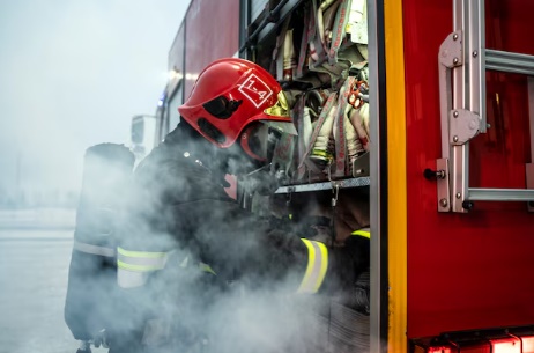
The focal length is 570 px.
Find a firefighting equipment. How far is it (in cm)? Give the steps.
Pixel: (97, 241)
Edge pixels: (86, 340), (109, 144)
Size in the image = √((109 − 86)² + (340 − 144)²) = 197 px
Physical size ≈ 55.9 cm
Distance from the camera = focal length × physical size / size in the image = 570 × 55.9 / 197 = 161.7 cm
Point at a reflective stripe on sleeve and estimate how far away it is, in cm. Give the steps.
Pixel: (314, 266)
Edge pixels: (310, 293), (318, 242)
Size in the image = √((318 − 310)² + (293 − 242)²) = 52 px
Physical size ≈ 12.3 cm
Distance from the camera = focal length × physical size / size in the image = 570 × 12.3 / 52 = 134.8 cm
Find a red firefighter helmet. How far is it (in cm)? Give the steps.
Pixel: (235, 102)
Edge pixels: (178, 108), (286, 100)
Size in the image = √((286 − 178)² + (108 − 100)²) = 108 px
Physical size ≈ 31.3 cm
Distance from the camera = focal length × physical size / size in the image = 570 × 31.3 / 108 = 165.2 cm
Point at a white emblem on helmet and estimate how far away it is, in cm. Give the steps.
Pixel: (256, 90)
Edge pixels: (244, 81), (266, 100)
Size in the image = √((266 − 244)² + (100 − 81)²) = 29 px
Physical size ≈ 8.3 cm
Distance from the camera = focal length × physical size / size in the image = 570 × 8.3 / 29 = 163.1 cm
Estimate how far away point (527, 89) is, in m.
1.273
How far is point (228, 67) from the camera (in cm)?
167.3
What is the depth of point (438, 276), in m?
1.182
